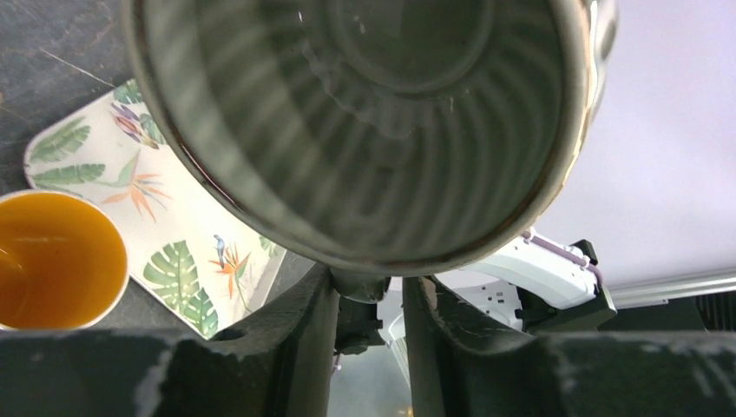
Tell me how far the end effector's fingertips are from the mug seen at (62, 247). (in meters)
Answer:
0.244
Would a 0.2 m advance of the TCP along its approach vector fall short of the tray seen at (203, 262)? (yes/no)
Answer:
No.
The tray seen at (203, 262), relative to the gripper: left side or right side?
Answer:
left
